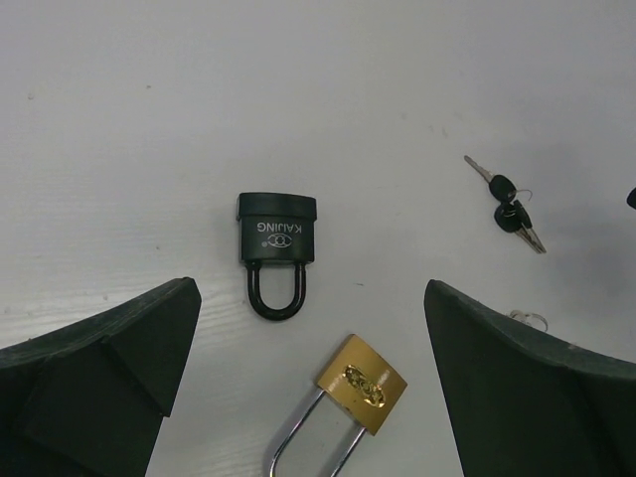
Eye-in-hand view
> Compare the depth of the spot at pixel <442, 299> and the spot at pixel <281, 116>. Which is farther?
The spot at pixel <281, 116> is further.
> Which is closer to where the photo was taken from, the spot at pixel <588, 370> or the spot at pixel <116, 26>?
That's the spot at pixel <588, 370>.
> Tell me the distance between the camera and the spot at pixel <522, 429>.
Roughly 7.7 cm.
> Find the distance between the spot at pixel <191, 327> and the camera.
Roughly 14.5 cm.
